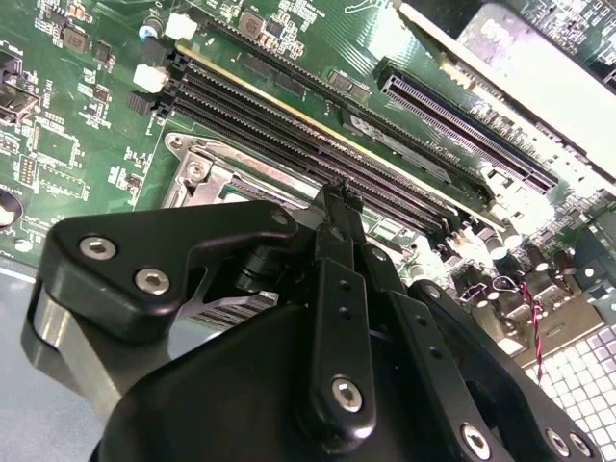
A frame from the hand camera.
Is point 427,91 more remote from the camera than point 158,185?

No.

Say the depth of point 272,76.

0.127m, roughly.

What's the distance from my viewpoint to point 424,143?

Somewhere near 0.161m.

Point 292,129 or point 287,254, farther from camera?

Farther: point 292,129

Length of the straight line joining point 272,76 and point 424,143?

roughly 0.072m

Please tell me the depth of point 263,185 as seen from the camera.

Around 0.170m.

I want to know how far point 292,129 is from point 427,91.

About 0.053m, straight-line.

What's the as-the-crow-flies distance from point 158,185 to point 287,254?

roughly 0.097m

